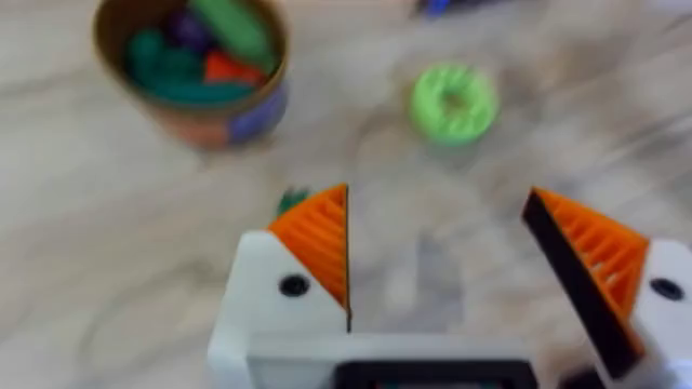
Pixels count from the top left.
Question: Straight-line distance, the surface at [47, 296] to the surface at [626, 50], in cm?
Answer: 70.5

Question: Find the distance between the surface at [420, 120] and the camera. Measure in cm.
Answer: 41.9

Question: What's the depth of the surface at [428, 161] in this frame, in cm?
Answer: 41.5

